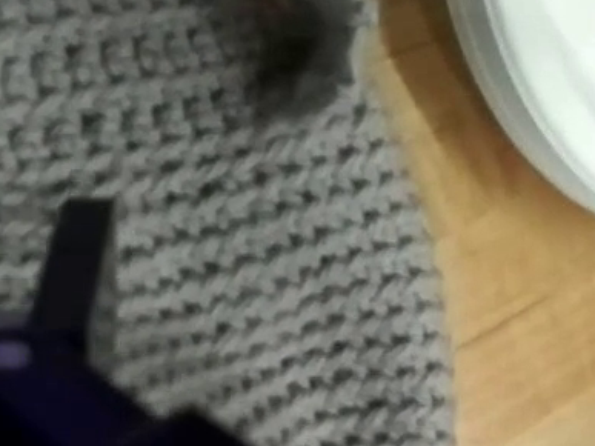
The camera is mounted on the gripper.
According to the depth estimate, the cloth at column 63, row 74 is twenty centimetres from the camera.
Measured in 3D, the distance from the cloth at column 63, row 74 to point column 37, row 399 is ten centimetres.
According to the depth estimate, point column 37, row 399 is eleven centimetres from the camera.
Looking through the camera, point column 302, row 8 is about twenty centimetres away.
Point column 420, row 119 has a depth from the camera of twenty-five centimetres.
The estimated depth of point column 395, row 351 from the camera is twenty-three centimetres.
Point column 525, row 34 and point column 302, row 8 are five centimetres apart.
